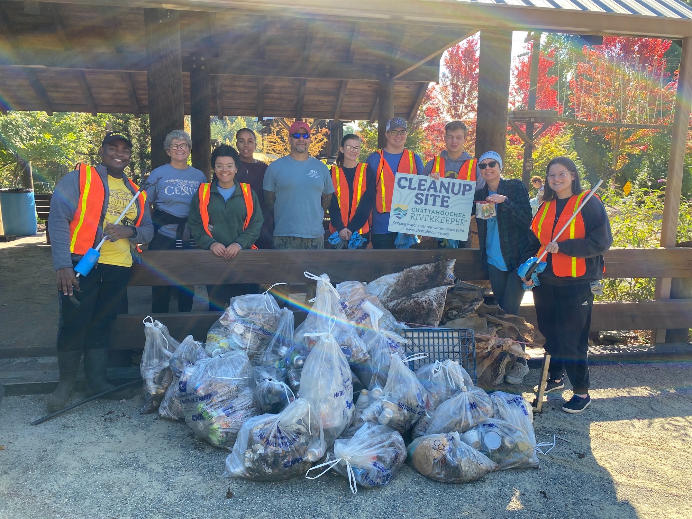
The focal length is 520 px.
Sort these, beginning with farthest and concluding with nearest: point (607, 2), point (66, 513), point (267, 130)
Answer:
point (267, 130)
point (607, 2)
point (66, 513)

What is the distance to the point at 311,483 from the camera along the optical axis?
2.91m

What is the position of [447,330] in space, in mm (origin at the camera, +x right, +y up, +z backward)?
(755, -526, -3850)

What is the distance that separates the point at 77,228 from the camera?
12.2ft

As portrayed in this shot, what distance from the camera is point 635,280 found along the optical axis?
6.13m

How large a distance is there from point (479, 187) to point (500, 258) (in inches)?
26.6

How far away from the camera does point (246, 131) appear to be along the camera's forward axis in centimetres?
518

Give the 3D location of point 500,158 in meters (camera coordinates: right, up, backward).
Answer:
(1.33, 0.87, -4.46)

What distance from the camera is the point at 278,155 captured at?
22641 millimetres

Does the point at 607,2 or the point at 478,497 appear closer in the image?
the point at 478,497

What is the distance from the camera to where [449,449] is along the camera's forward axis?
2.94 metres

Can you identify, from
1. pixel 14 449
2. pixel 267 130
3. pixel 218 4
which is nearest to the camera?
pixel 14 449

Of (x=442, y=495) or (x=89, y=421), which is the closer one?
(x=442, y=495)

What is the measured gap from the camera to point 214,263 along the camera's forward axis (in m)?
4.25

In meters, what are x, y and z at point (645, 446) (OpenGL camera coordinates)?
(2.01, -1.25, -3.46)

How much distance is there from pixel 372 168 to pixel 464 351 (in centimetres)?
189

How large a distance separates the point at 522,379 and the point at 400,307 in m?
1.30

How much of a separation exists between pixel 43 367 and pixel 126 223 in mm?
1518

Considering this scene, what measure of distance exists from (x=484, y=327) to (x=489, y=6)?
2662 mm

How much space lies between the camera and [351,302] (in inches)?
154

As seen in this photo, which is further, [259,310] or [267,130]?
[267,130]

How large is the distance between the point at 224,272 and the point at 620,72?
15782 mm

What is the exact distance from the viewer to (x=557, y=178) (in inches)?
152
